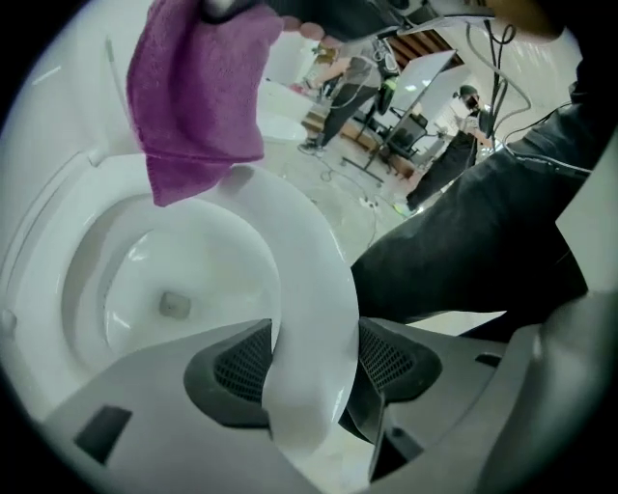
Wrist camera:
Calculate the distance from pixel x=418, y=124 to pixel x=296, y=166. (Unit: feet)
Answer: 9.2
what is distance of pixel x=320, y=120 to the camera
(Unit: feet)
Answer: 6.5
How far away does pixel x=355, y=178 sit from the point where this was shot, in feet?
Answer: 5.3
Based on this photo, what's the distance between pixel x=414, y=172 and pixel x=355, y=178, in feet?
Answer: 6.5
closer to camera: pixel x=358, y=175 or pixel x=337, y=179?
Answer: pixel x=337, y=179
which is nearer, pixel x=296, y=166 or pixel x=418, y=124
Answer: pixel x=296, y=166
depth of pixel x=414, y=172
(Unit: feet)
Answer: 8.3
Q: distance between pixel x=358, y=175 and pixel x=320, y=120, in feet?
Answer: 4.3
